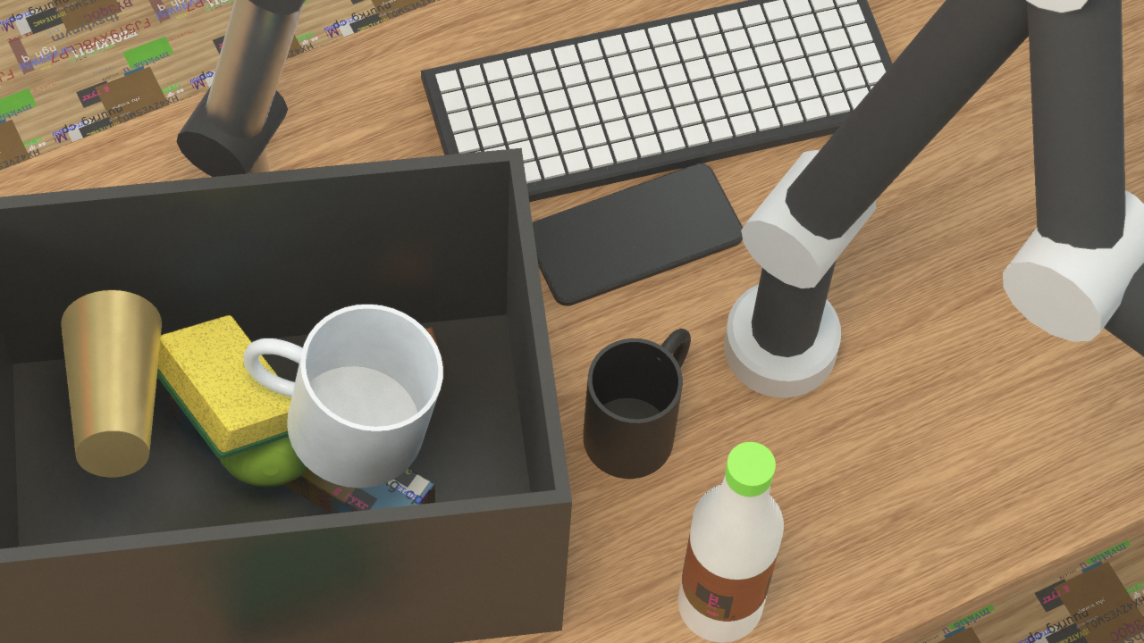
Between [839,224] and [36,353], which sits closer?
[839,224]

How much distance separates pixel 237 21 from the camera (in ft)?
5.336

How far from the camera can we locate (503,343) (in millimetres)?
1886

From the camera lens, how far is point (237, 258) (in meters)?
1.773

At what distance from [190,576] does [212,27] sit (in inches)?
53.24

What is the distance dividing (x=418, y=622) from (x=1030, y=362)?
0.502m

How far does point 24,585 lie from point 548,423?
34.1 cm

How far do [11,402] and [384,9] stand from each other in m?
1.143

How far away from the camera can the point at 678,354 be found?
1.844m

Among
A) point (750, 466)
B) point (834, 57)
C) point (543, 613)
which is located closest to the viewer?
point (750, 466)

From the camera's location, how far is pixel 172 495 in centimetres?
182.0

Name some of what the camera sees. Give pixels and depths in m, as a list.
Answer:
- keyboard [662, 91]: 1.978 m
- phone [635, 234]: 1.927 m

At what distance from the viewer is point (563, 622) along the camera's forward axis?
1.787m

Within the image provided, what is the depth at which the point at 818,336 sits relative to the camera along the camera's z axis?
73.26 inches

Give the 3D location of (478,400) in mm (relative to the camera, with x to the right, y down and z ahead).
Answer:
(-68, 57, 1863)

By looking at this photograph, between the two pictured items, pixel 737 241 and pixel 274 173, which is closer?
pixel 274 173

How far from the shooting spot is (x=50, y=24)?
2.860 metres

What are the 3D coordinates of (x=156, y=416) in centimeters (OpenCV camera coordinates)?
(-29.9, 6.9, 184.9)
